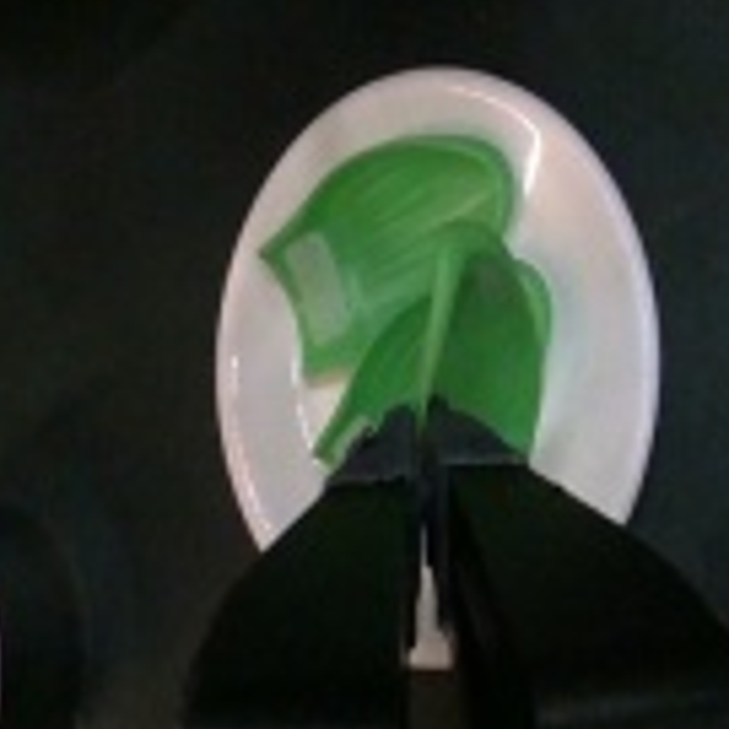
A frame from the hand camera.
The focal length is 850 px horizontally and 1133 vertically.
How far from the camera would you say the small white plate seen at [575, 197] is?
18.6 centimetres

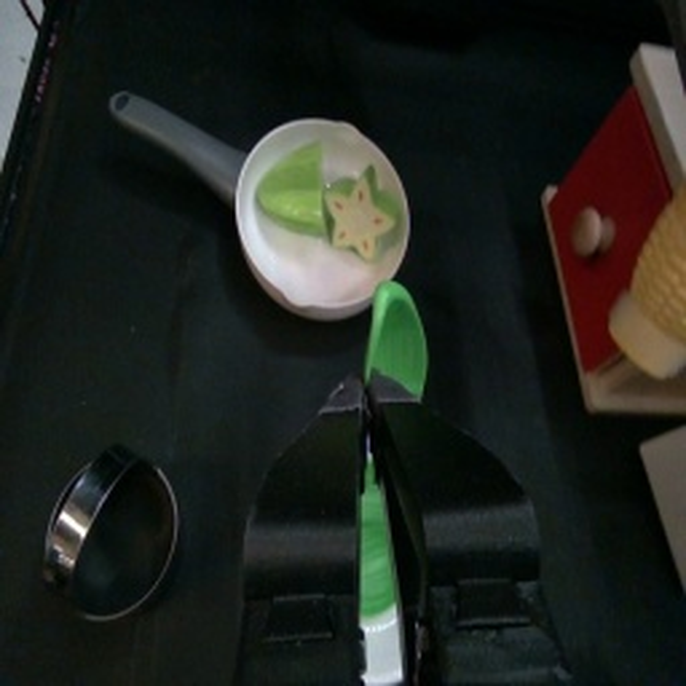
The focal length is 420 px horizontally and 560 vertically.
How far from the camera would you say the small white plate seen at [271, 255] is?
29.9 centimetres

